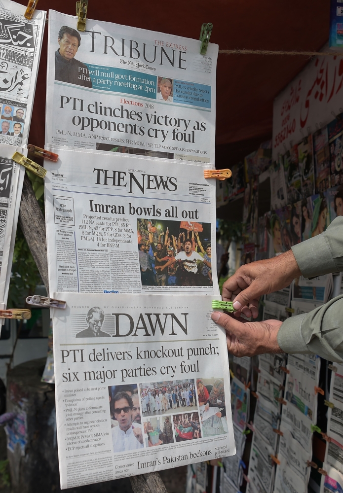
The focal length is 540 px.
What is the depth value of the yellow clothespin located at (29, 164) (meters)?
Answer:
1.095 m
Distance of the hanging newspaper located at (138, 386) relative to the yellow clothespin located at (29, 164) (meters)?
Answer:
0.512 m
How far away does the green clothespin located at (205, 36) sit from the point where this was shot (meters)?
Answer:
1.247 m
